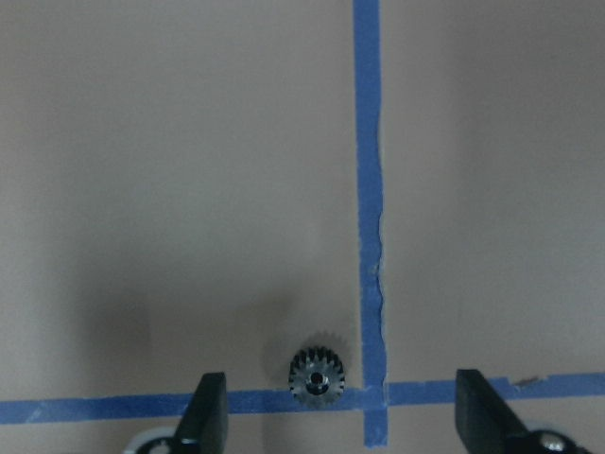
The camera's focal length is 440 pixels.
Query: How far does the camera sit from the spot at pixel 270,85?
Result: Around 6.5 in
Query: Give me the range from the camera to the spot at pixel 231,259.
Result: Around 6.8 in
Query: Give me the range from the camera to the spot at pixel 228,250.
Result: Around 6.8 in
